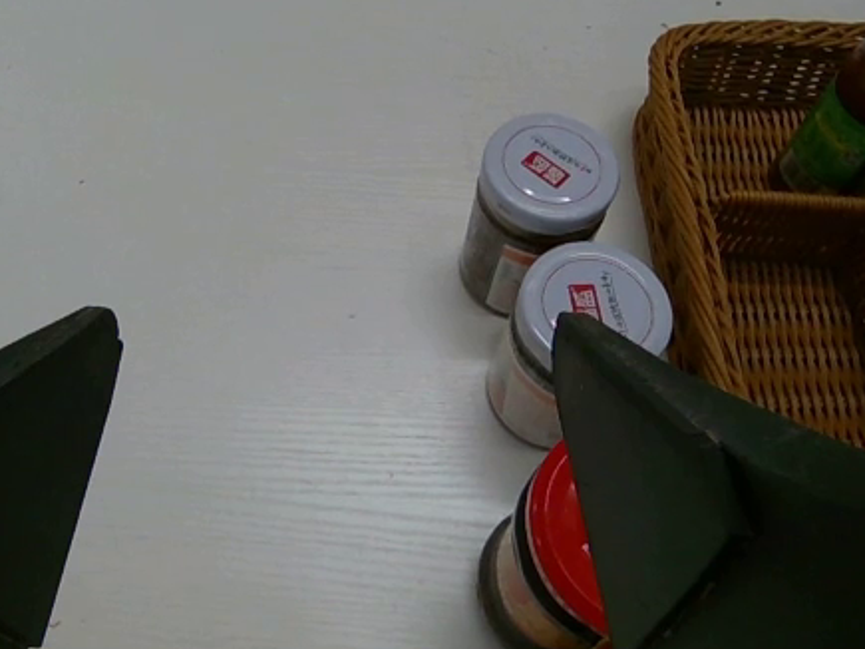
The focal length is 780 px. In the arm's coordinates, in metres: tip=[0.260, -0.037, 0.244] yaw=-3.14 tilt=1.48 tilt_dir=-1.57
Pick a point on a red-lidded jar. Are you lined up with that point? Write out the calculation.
Red-lidded jar: at (539, 590)
Where the gripper would land if it went straight down: (329, 575)
Gap right in the image ≈ 0.065 m
Gap up in the image ≈ -0.025 m
Image right, in the arm's axes = (cos(yaw), sin(yaw)) = (cos(-3.14), sin(-3.14)) = (-1.000, -0.002)
Image up, in the arm's axes = (-sin(yaw), cos(yaw)) = (0.002, -1.000)
Move = gap right × image right + gap up × image up = 0.065 × (-1.000, -0.002) + (-0.025) × (0.002, -1.000) = (-0.065, 0.025) m
New position = tip + move = (0.260, -0.037) + (-0.065, 0.025) = (0.195, -0.012) m
Length of the move = √((-0.065)² + 0.025²) = 0.070 m
Lined up (within 0.02 m)? 0.070 ≥ 0.02, so no
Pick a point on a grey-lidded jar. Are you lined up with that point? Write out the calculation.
Grey-lidded jar: at (547, 168)
Where the gripper would land if it went straight down: (329, 575)
Gap right in the image ≈ 0.093 m
Gap up in the image ≈ 0.152 m
Image right, in the arm's axes = (cos(yaw), sin(yaw)) = (cos(-3.14), sin(-3.14)) = (-1.000, -0.002)
Image up, in the arm's axes = (-sin(yaw), cos(yaw)) = (0.002, -1.000)
Move = gap right × image right + gap up × image up = 0.093 × (-1.000, -0.002) + 0.152 × (0.002, -1.000) = (-0.093, -0.152) m
New position = tip + move = (0.260, -0.037) + (-0.093, -0.152) = (0.167, -0.189) m
Length of the move = √((-0.093)² + (-0.152)²) = 0.178 m
Lined up (within 0.02 m)? 0.178 ≥ 0.02, so no
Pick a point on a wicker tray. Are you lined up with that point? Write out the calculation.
Wicker tray: at (854, 313)
Where the gripper would land if it went straight down: (329, 575)
Gap right in the image ≈ 0.272 m
Gap up in the image ≈ 0.128 m
Image right, in the arm's axes = (cos(yaw), sin(yaw)) = (cos(-3.14), sin(-3.14)) = (-1.000, -0.002)
Image up, in the arm's axes = (-sin(yaw), cos(yaw)) = (0.002, -1.000)
Move = gap right × image right + gap up × image up = 0.272 × (-1.000, -0.002) + 0.128 × (0.002, -1.000) = (-0.272, -0.129) m
New position = tip + move = (0.260, -0.037) + (-0.272, -0.129) = (-0.012, -0.166) m
Length of the move = √((-0.272)² + (-0.129)²) = 0.301 m
Lined up (within 0.02 m)? 0.301 ≥ 0.02, so no
